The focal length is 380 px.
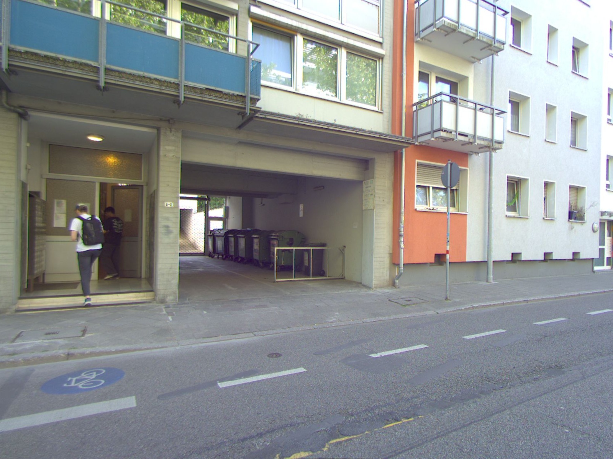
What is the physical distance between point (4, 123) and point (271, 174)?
27.8ft

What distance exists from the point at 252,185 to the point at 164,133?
6.26m

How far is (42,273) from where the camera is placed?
351 inches

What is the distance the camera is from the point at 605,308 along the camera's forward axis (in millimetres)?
7801

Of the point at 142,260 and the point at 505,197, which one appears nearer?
the point at 142,260

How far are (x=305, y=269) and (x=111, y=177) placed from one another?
596cm

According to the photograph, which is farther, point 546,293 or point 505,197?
point 505,197

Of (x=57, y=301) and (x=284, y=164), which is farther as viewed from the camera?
(x=284, y=164)

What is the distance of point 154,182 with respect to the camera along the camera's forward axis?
7777 mm

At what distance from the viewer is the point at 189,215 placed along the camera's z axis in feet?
105

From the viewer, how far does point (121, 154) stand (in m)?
9.60

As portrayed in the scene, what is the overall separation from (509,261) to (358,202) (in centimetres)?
605

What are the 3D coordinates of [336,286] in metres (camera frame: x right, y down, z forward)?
(0.77, 1.41, 9.62)

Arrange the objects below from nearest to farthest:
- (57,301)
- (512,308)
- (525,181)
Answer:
(57,301)
(512,308)
(525,181)

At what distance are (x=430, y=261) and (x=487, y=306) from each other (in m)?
3.07

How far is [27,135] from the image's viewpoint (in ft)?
28.3

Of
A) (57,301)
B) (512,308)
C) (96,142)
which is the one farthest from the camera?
(96,142)

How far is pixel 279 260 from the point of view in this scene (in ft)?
43.7

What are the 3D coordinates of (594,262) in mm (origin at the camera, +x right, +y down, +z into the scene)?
(12724, 1385, 15800)

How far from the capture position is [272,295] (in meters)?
8.48

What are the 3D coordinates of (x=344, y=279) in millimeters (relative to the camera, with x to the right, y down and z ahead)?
(1083, 1368, 10602)

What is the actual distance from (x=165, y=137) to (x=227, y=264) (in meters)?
7.71

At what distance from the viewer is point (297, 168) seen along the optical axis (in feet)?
31.3
